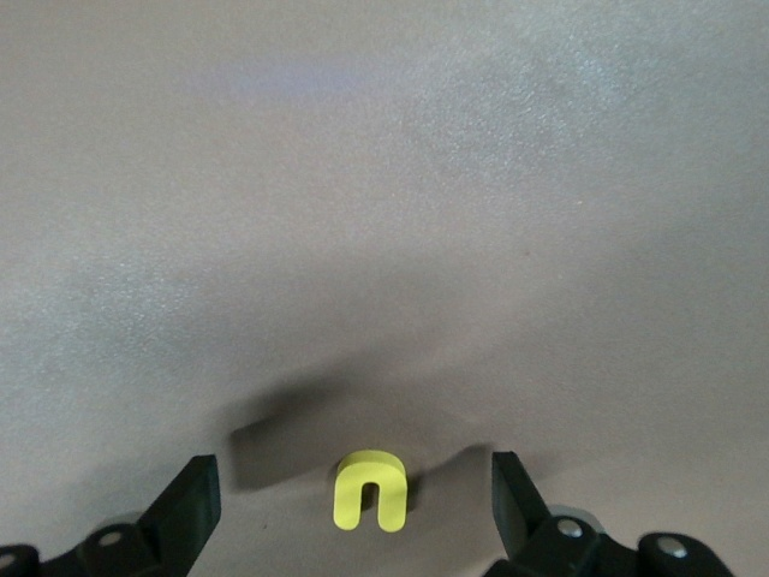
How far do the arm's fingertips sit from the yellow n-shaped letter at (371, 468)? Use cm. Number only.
1.8

